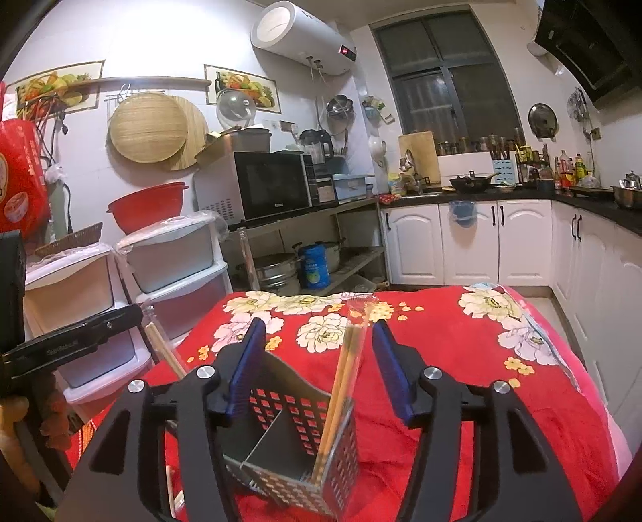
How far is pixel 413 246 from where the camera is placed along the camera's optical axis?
1.64 meters

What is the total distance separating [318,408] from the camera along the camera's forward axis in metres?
0.17

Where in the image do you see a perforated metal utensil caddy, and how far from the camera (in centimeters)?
(297, 454), 18.5 centimeters

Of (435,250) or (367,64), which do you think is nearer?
(435,250)

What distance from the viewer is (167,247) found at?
610mm

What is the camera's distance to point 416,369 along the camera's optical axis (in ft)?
0.26

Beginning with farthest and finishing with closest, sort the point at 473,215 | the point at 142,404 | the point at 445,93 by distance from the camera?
the point at 445,93
the point at 473,215
the point at 142,404

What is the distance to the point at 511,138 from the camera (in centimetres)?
138.2

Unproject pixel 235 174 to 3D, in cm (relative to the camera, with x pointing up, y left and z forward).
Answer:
(31.0, 28.9, 78.1)

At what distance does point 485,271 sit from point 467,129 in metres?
1.26

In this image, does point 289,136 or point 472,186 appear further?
point 289,136

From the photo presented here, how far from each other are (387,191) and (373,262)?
2.443 feet

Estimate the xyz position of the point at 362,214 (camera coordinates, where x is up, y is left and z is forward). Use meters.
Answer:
(0.365, -0.317, 1.765)

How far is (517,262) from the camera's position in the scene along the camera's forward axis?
1.23 meters

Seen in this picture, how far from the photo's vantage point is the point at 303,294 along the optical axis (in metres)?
1.08

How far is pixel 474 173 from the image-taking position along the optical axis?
162.9cm

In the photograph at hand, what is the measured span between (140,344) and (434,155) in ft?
7.43

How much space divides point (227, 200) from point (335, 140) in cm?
139.2
